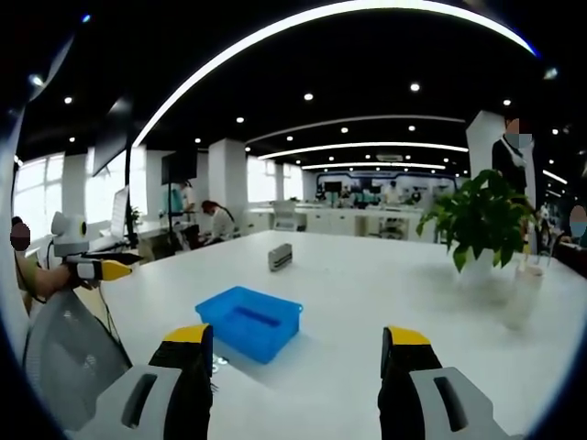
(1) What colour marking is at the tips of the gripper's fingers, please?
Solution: Yellow tips
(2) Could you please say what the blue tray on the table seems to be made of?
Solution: It seems to be made of plastic.
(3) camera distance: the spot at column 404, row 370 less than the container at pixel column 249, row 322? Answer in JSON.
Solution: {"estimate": true}
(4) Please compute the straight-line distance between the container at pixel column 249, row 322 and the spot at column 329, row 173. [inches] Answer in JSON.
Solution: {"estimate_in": 223.9}
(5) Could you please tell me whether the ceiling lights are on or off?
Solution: The ceiling lights are on.
